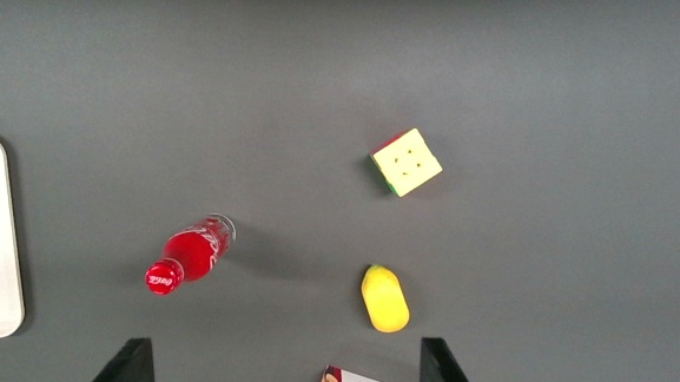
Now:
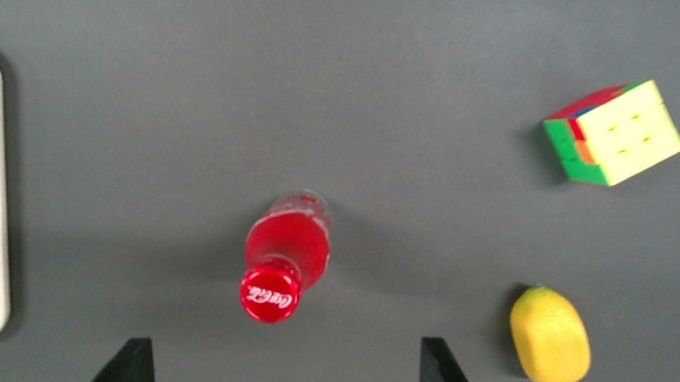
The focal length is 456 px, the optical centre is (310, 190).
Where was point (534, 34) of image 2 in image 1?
[357, 97]
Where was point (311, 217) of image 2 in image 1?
[205, 233]
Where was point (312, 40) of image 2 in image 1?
[211, 113]
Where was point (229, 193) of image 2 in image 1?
[165, 220]
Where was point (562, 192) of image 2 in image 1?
[387, 201]
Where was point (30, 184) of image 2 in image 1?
[31, 225]
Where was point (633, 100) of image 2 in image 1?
[406, 141]
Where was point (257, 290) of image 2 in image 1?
[154, 277]
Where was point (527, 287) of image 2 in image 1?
[369, 266]
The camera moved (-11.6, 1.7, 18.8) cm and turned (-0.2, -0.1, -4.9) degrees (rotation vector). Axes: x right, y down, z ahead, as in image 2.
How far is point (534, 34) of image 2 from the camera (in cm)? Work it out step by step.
Match in image 1: (357, 97)
Lens distortion: small
Corrected for the turn = (357, 97) rotated by (0.2, 0.1, 4.9) degrees = (366, 100)
Disparity in x = 366 − 534 = -168 px
Pixels from centre = 366 − 310 = 56 px
Depth = (focal length × move right − pixels from centre × move ahead) / disparity = (456 × (-11.6) − 56 × 18.8) / (-168) = (-5289.6 − 1052.8) / (-168) = -6342.4 / (-168) = 37.8 cm
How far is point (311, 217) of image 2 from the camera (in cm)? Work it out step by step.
Match in image 1: (205, 233)
Lens distortion: small
Corrected for the turn = (205, 233) rotated by (0.2, 0.1, 4.9) degrees = (203, 222)
Disparity in x = 203 − 311 = -108 px
Pixels from centre = 203 − 310 = -107 px
Depth = (focal length × move right − pixels from centre × move ahead) / disparity = (456 × (-11.6) − (-107) × 18.8) / (-108) = (-5289.6 − (-2011.6)) / (-108) = -3278 / (-108) = 30.4 cm
